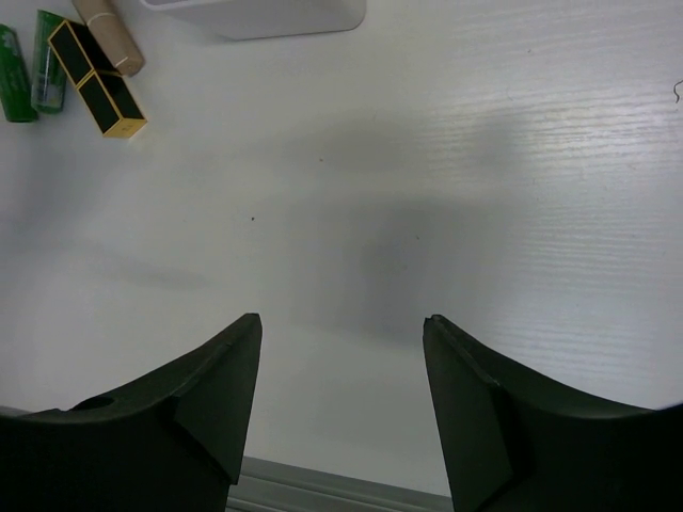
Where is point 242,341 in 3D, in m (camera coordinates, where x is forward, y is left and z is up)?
(0.123, 0.031, -0.024)

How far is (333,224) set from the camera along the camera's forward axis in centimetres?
27.1

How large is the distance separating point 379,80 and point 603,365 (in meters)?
0.209

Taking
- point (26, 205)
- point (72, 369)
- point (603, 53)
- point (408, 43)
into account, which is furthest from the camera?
point (72, 369)

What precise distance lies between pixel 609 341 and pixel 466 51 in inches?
7.06

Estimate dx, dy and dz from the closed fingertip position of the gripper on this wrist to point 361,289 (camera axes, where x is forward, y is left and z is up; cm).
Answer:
(12.8, -1.1, 0.3)

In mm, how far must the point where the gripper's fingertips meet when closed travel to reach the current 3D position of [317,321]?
148

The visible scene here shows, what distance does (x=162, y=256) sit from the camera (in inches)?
12.72

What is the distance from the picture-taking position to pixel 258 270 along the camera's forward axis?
11.75 inches

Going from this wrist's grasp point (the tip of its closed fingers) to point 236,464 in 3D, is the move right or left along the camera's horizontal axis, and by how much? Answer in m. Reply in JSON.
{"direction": "left", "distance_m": 0.029}

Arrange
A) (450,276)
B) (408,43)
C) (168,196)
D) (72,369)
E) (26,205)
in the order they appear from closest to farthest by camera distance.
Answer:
(408,43) < (450,276) < (168,196) < (26,205) < (72,369)

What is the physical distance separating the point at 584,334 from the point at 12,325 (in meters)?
0.494

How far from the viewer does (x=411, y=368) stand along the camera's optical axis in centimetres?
28.0

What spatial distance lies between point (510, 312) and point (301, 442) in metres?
0.191

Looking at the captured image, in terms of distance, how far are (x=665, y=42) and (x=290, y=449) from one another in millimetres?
348

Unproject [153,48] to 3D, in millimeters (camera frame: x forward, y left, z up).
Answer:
(280, 132, 143)

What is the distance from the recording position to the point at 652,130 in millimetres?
204

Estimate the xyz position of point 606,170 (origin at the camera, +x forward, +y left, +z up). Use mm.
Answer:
(215, -133, 47)

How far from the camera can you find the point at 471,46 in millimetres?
220

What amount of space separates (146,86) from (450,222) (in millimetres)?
227

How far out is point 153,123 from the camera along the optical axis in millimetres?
295

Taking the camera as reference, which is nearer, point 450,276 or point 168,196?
point 450,276

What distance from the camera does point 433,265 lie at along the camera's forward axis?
25.7 centimetres

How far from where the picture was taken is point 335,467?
1.059 feet

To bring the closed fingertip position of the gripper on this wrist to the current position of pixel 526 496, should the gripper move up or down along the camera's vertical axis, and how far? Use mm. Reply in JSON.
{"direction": "down", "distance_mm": 18}

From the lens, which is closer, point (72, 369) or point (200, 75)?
point (200, 75)
